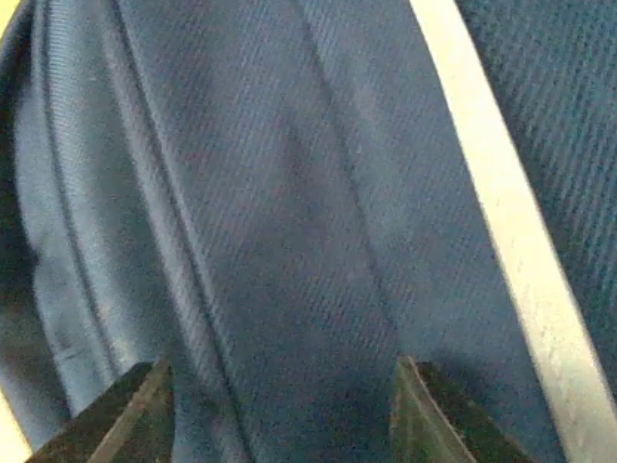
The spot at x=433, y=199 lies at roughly one hundred four millimetres from the camera.
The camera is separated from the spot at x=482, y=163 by one hundred three millimetres.
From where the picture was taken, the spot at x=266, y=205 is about one hundred two millimetres away.
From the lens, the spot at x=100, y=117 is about one hundred twenty millimetres away.
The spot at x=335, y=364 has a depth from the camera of one hundred four millimetres.
